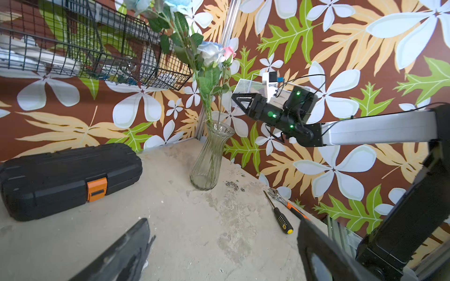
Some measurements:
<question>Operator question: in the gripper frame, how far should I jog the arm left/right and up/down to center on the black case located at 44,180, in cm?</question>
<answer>It's 36.0 cm to the left and 12.4 cm down in the gripper's frame.</answer>
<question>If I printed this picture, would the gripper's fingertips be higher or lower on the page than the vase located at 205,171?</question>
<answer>The gripper's fingertips are lower in the picture.</answer>
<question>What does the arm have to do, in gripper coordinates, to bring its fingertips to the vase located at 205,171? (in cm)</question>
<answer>The hand-frame displacement from the fingertips to the vase located at 205,171 is 6.2 cm to the left, 24.0 cm down and 36.2 cm forward.</answer>
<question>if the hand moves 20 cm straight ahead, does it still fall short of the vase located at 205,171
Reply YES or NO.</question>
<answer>YES</answer>
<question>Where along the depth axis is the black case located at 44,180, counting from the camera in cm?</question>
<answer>Estimated at 31.4 cm.</answer>
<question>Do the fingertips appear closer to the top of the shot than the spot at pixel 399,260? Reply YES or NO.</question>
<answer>YES.</answer>
